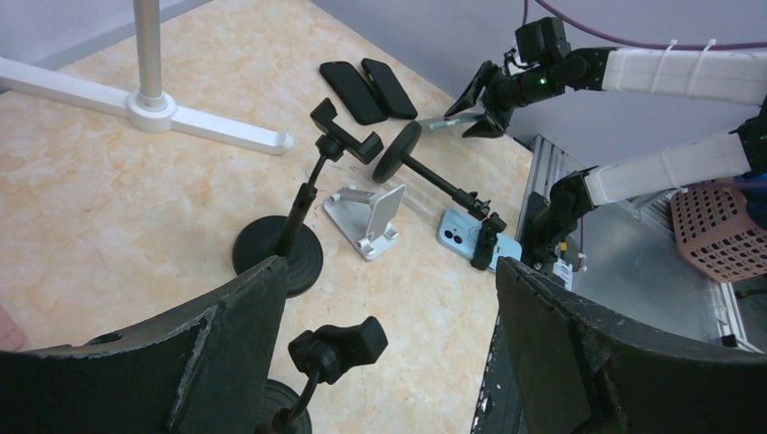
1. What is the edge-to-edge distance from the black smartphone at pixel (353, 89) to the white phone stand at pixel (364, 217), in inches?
7.0
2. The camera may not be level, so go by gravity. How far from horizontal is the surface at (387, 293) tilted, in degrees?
0
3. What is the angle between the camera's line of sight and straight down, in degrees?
40
